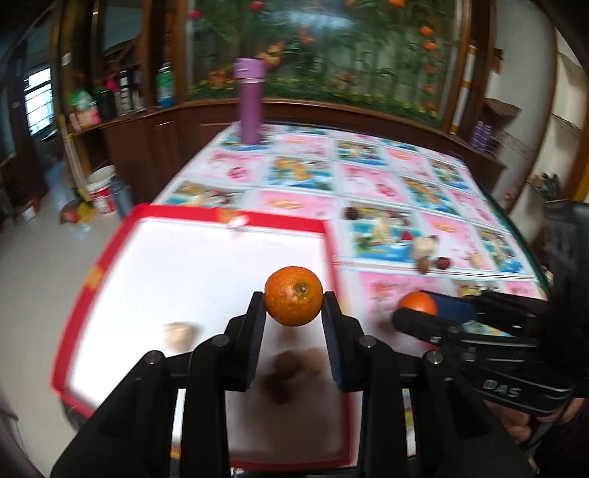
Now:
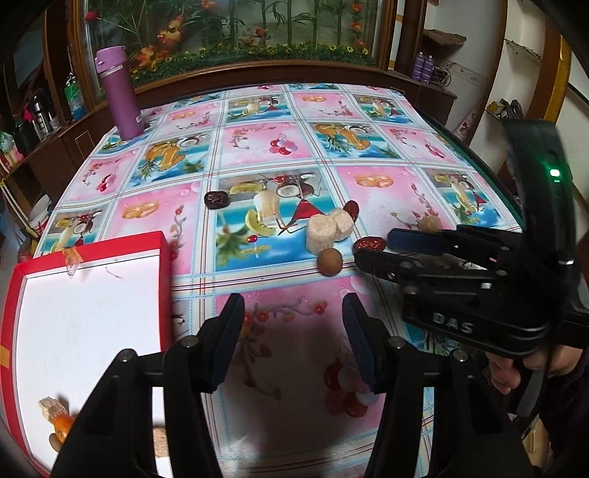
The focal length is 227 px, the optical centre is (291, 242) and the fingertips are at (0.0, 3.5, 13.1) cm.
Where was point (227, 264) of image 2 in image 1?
[360, 255]
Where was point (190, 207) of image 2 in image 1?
[329, 214]
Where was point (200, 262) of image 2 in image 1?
[343, 250]
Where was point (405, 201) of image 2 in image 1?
[462, 244]
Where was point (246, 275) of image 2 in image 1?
[374, 263]
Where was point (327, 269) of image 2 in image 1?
[423, 268]
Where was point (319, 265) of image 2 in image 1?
[418, 266]
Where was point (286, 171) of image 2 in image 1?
[391, 208]
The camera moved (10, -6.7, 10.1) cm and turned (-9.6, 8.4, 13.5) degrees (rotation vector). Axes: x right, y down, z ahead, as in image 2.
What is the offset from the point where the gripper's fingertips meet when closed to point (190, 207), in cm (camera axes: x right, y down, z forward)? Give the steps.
Match in image 1: (329, 214)
Lens distortion: too large to triangulate
Depth: about 22.7 cm
Right of the camera: about -11.0 cm
Down from the camera: about -3.8 cm
From the fingertips = (right, down, depth) - fingertips = (-11.0, -3.8, 22.7) - (0.0, 3.5, 13.1) = (-11.0, -7.3, 9.6) cm
Between the fingers? no
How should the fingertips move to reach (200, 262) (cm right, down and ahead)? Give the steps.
Match in image 1: (343, 250)
Lens distortion: too large to triangulate
Depth: about 18.8 cm
Right of the camera: about -8.0 cm
Down from the camera: about 1.7 cm
From the fingertips = (right, down, depth) - fingertips = (-8.0, 1.7, 18.8) - (0.0, 3.5, 13.1) = (-8.0, -1.8, 5.7) cm
Between the fingers? no
